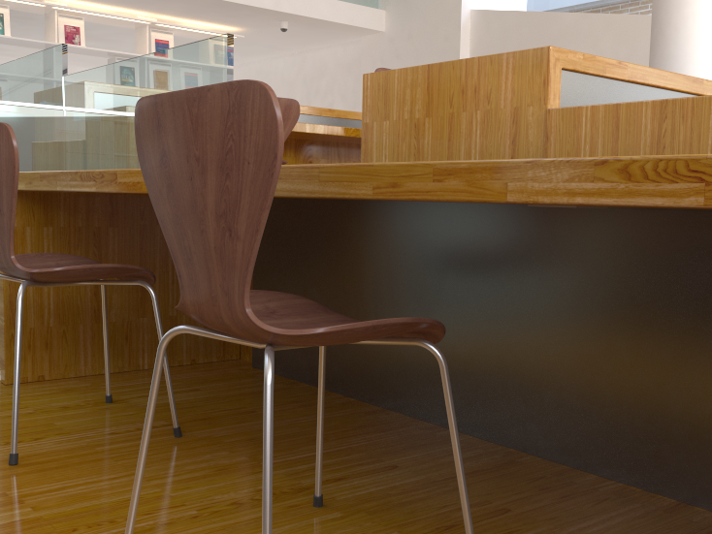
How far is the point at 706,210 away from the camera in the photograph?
5.06 ft

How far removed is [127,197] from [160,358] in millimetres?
1505

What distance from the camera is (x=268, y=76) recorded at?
11189 mm

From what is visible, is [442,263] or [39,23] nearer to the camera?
[442,263]

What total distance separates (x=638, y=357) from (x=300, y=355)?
3.96ft

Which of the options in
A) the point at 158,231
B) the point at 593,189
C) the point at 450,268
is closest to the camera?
the point at 593,189

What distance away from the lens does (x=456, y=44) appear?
27.1ft

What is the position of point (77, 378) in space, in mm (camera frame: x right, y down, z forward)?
(-835, 336, 2631)

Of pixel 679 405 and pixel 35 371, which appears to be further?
pixel 35 371

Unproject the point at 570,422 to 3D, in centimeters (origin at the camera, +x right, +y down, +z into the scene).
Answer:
(46, 33, 180)

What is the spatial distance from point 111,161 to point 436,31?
6270 millimetres

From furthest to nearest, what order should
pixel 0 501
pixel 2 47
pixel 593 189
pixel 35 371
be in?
pixel 2 47 > pixel 35 371 > pixel 0 501 > pixel 593 189

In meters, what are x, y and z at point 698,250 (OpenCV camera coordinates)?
(0.63, -0.03, 1.56)

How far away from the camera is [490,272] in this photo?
1.98m

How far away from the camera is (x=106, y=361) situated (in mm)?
2294

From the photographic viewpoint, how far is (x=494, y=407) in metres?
1.98

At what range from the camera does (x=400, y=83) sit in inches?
102

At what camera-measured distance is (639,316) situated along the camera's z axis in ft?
5.45

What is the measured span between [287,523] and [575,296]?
2.49 ft

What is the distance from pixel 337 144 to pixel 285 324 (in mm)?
4008

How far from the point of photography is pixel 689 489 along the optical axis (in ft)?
5.19

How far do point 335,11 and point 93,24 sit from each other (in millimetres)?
2653

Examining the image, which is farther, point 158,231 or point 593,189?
point 158,231
